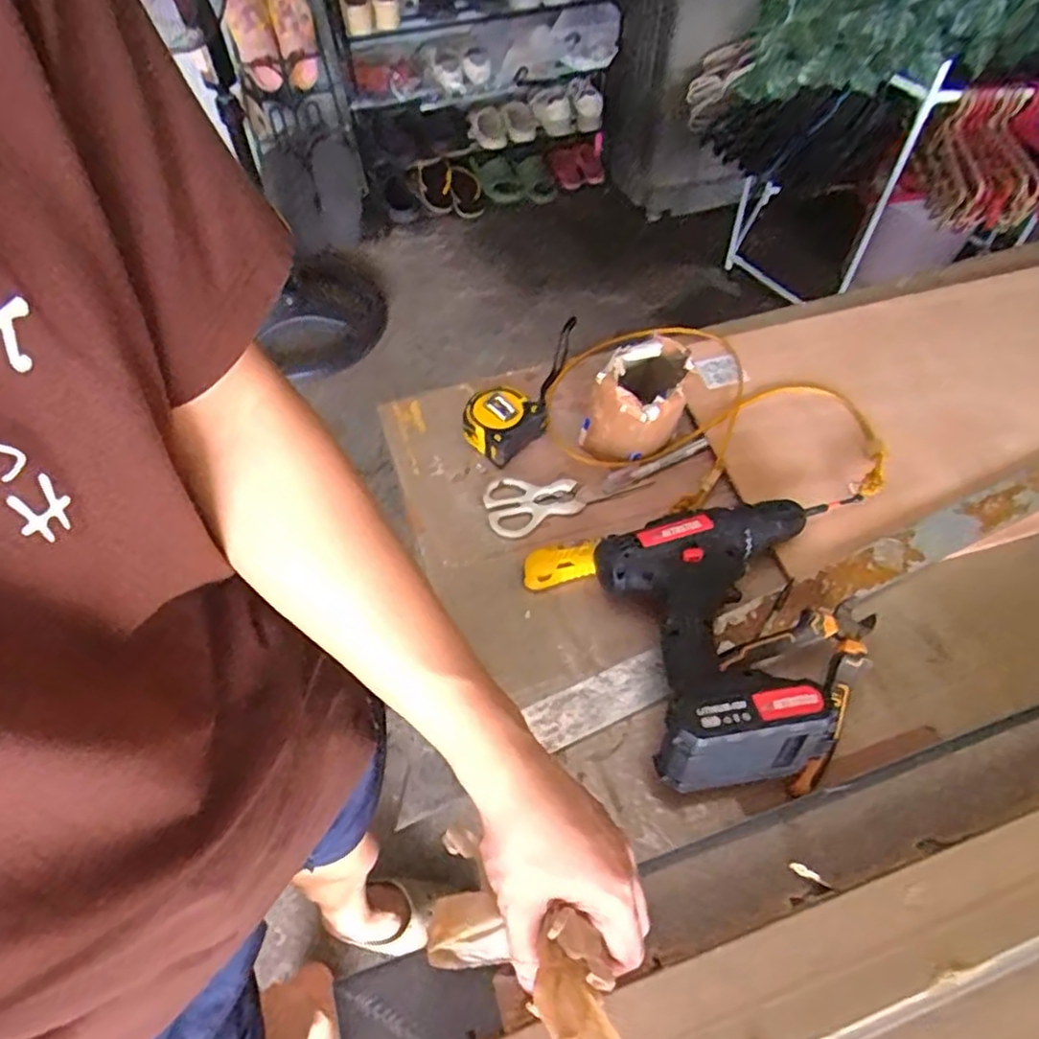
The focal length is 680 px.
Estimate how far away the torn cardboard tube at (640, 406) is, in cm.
62.9
